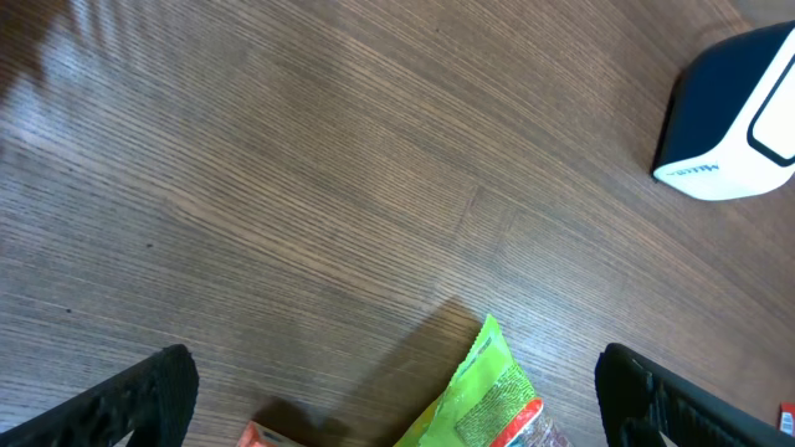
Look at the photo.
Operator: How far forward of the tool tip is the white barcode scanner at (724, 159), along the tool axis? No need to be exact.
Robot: 215 mm
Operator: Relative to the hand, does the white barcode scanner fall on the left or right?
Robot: right
